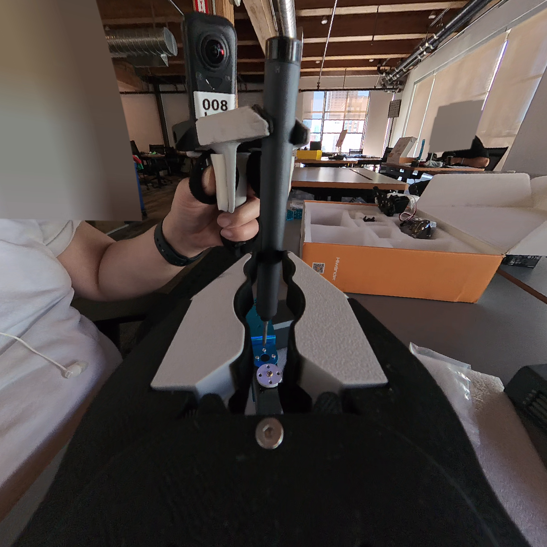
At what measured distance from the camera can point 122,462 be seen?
4.6 centimetres

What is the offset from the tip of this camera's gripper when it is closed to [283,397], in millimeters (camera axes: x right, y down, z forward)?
(11, 132, 67)

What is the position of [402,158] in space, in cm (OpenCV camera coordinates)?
(185.5, -164.7, 328.8)

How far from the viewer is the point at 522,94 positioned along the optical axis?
3.616 m

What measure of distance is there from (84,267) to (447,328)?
531mm

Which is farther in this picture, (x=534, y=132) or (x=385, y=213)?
(x=534, y=132)

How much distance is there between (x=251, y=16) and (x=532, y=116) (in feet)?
14.565

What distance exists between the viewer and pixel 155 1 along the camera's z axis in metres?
4.109

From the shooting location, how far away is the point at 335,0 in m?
3.701

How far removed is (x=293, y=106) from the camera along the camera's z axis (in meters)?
0.110

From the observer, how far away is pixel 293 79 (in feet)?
0.343

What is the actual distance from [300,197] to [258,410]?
144.4 centimetres

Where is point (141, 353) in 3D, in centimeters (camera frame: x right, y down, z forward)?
(-4.2, 2.5, 7.2)

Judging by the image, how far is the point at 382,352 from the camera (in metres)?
0.073

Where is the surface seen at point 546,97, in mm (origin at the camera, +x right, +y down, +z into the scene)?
(3694, -2376, 3105)

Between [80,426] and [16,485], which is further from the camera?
[16,485]

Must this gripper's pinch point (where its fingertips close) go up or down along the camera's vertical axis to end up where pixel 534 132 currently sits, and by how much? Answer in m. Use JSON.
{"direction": "up", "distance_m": 1.973}

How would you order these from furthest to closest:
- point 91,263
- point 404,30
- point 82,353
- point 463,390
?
1. point 404,30
2. point 91,263
3. point 82,353
4. point 463,390

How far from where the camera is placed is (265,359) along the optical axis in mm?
194

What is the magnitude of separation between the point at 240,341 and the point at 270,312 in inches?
3.47

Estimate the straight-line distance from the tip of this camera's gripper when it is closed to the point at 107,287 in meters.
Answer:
0.338

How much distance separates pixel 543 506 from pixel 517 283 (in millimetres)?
424

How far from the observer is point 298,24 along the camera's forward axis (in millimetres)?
4469

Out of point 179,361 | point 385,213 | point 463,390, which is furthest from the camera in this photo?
point 385,213

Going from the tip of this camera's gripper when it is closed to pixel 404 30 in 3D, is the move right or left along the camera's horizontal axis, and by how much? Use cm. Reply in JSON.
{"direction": "right", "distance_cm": 267.0}

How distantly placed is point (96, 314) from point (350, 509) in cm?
56.0

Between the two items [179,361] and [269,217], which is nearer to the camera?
[179,361]
